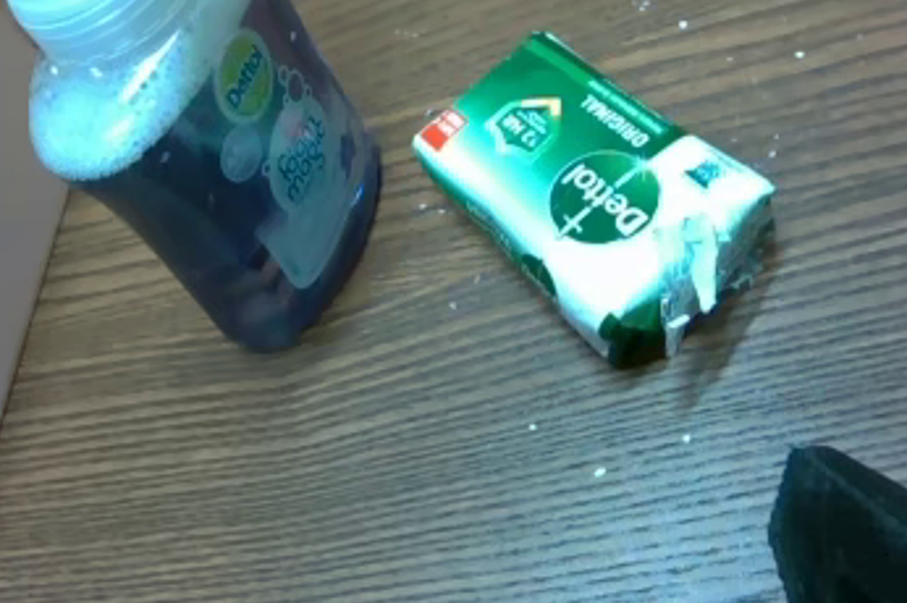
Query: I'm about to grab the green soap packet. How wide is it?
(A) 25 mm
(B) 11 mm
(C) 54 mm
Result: (C)
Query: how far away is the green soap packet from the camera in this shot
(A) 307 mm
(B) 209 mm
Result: (B)
